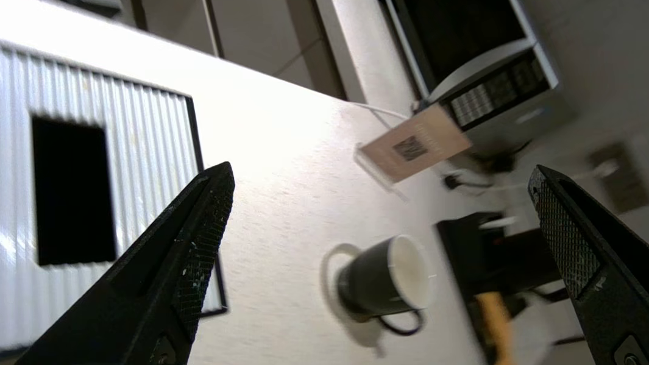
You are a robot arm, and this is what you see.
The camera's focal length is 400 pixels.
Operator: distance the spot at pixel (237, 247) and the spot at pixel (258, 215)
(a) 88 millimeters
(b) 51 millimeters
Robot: b
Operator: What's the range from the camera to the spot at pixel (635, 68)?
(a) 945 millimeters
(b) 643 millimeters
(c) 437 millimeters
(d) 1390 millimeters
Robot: a
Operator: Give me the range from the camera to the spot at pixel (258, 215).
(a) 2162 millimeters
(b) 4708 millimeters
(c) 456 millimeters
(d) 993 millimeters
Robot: c
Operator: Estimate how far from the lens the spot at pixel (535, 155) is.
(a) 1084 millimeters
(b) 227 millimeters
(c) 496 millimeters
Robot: a
